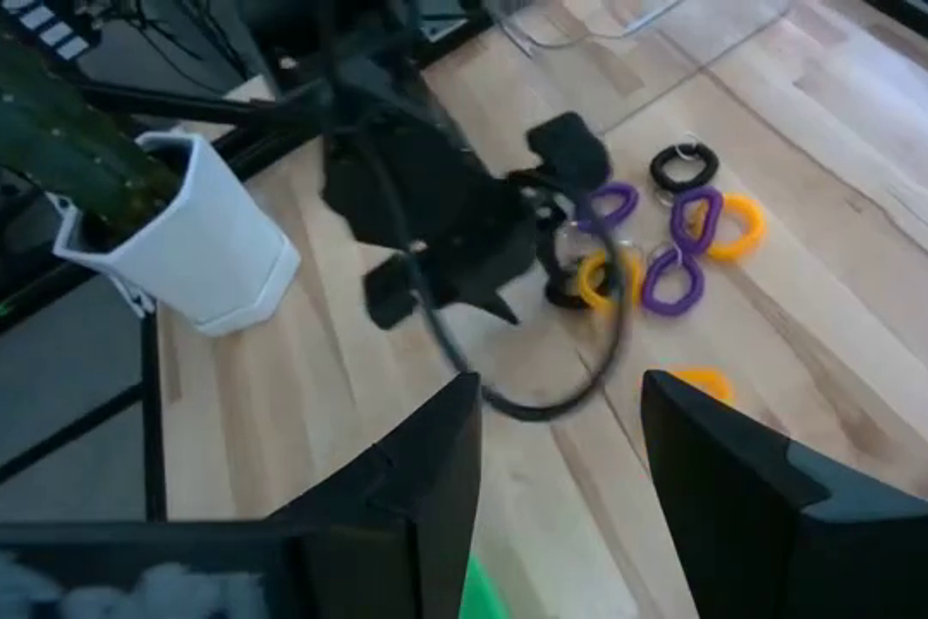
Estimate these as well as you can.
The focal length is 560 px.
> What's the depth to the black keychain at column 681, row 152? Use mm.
approx. 454 millimeters
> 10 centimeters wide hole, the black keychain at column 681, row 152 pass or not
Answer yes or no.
yes
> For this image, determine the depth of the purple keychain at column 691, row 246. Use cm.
approx. 40.8 centimeters
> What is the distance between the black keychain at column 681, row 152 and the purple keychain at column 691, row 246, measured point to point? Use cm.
approx. 9.4 centimeters
